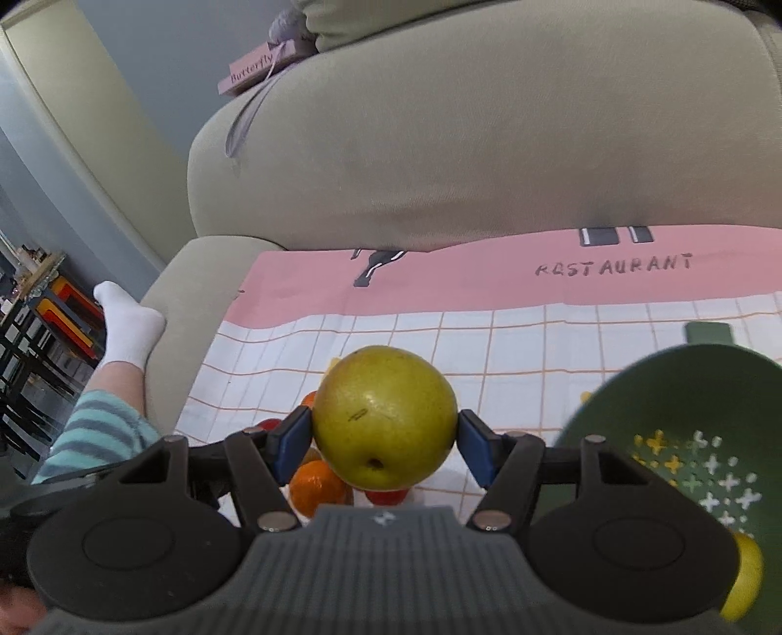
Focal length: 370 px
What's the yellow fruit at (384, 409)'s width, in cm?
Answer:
5.3 cm
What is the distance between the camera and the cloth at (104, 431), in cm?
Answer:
29.6 cm
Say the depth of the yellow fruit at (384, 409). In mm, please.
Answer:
121 mm
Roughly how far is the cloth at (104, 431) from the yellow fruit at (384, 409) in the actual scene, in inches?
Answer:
14.2 in
